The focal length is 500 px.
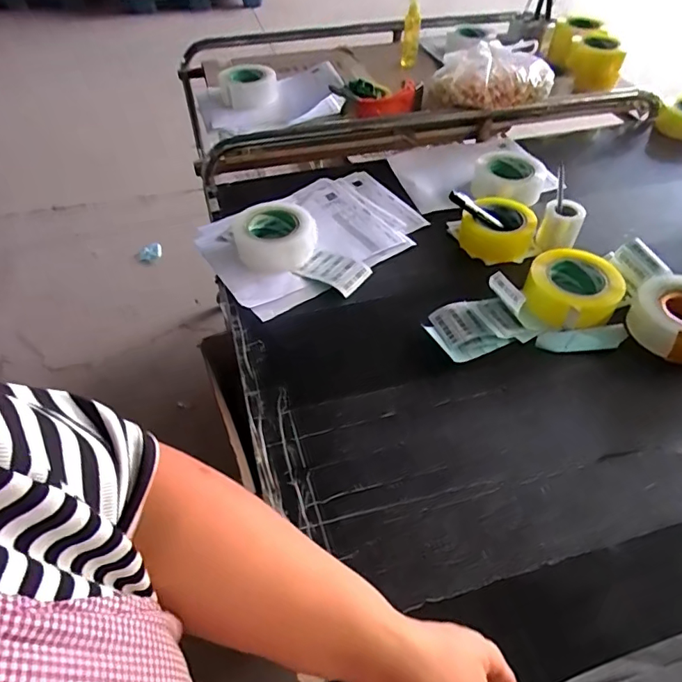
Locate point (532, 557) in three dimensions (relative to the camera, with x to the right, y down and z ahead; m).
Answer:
(0.188, 0.212, 0.489)

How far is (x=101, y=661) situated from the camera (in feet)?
0.737

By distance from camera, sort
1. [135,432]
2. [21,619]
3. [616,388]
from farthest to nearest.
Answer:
[616,388], [135,432], [21,619]

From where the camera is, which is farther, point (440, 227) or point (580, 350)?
point (440, 227)

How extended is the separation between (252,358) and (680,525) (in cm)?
51.6

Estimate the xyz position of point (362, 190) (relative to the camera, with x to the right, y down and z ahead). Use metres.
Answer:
(0.040, -0.278, 0.919)

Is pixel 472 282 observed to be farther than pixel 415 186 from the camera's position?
No

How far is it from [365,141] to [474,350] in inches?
22.12

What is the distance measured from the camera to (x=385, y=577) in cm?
48.1

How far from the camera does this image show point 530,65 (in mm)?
1000

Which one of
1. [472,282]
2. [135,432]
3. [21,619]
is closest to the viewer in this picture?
[21,619]

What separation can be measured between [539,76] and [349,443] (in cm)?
84.5

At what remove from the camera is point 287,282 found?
76.1 cm

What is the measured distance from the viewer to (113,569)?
275mm

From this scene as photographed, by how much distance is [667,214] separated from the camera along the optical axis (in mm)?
919

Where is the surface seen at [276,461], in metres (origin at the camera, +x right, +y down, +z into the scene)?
(-0.073, 0.137, 0.563)

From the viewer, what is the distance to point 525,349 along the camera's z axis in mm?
668

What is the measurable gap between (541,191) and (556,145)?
38.2cm

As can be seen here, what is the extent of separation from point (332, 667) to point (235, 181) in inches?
33.62

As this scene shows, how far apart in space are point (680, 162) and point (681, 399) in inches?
29.97

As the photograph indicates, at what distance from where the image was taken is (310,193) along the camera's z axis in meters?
0.920

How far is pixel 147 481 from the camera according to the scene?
325 millimetres

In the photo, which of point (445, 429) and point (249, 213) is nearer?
point (445, 429)
